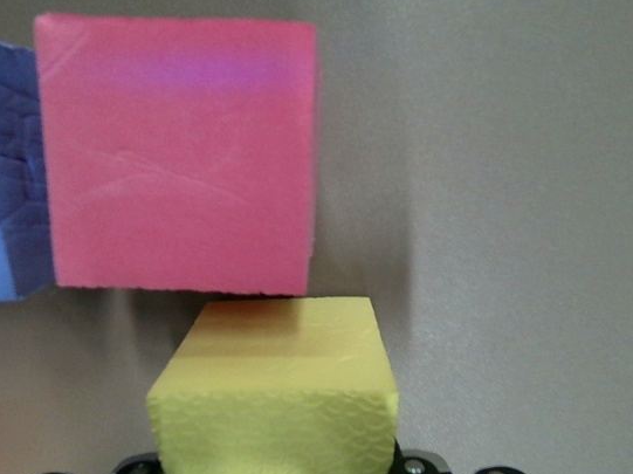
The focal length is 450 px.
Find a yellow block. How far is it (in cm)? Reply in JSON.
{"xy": [273, 403], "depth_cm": 10.4}
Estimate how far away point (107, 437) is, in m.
0.182
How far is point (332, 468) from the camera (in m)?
0.110
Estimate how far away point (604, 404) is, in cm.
17.7
